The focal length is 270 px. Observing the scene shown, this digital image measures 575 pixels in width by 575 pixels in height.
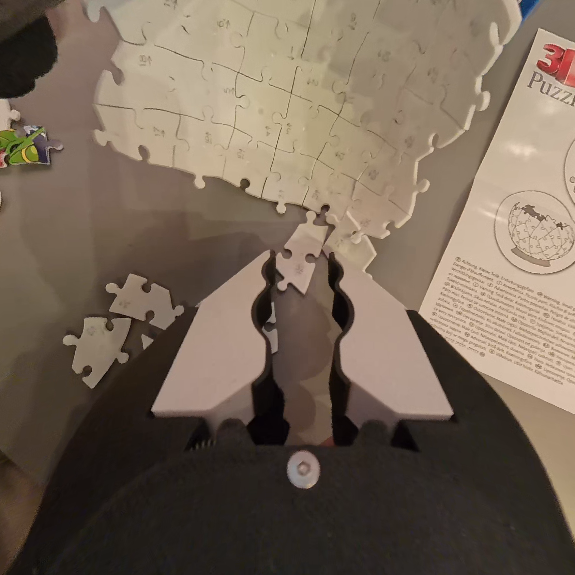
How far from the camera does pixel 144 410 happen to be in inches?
2.59

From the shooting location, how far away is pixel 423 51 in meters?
0.097

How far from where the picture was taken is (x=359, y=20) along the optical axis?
0.345 ft

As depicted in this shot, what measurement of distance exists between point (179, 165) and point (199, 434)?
0.126 m

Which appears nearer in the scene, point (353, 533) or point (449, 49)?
point (353, 533)

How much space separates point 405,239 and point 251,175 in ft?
0.315

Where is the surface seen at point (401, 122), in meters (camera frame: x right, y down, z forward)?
(0.051, -0.074, 0.117)

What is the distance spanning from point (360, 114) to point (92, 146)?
0.508 ft

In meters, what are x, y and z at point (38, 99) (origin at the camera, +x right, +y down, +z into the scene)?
(-0.148, -0.113, 0.170)

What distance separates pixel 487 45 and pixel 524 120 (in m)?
0.117

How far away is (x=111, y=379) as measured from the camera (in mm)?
159

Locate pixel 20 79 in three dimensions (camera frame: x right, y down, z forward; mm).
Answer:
(-60, -47, 64)

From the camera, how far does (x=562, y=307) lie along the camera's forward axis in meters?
0.148

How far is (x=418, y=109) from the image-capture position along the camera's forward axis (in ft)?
0.358

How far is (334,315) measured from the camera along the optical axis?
11.2cm

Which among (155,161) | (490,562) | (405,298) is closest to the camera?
(490,562)

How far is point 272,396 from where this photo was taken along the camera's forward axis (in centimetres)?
15.4

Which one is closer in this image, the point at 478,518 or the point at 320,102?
the point at 478,518

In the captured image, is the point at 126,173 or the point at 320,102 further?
the point at 126,173

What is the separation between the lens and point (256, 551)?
42 millimetres

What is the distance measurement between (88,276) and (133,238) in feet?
0.108

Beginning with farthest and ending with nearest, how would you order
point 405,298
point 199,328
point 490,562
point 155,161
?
point 405,298, point 155,161, point 199,328, point 490,562

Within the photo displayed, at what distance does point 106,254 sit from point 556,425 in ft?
0.886
